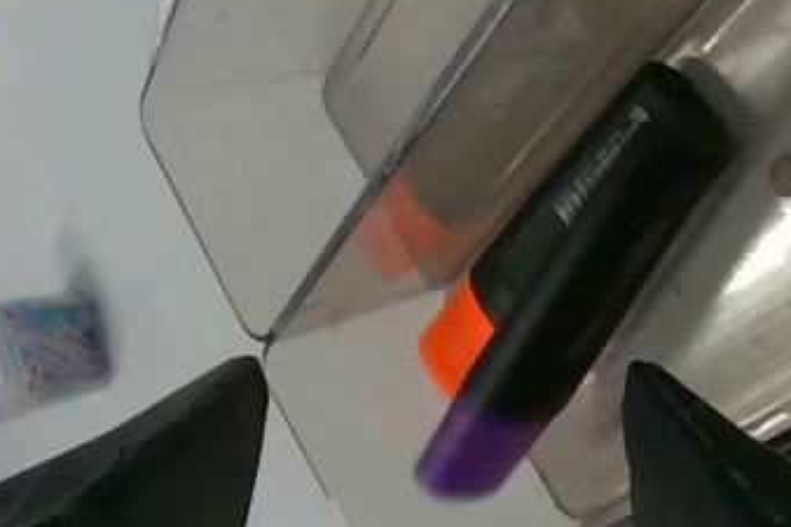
<question>open gripper how much for the purple-tipped marker? Reply in plain English.</question>
<answer>It measures about 3.7 centimetres.</answer>
<question>Give me the range from the camera to the tray. Reply in plain English.</question>
<answer>It's about 24.6 centimetres away.</answer>
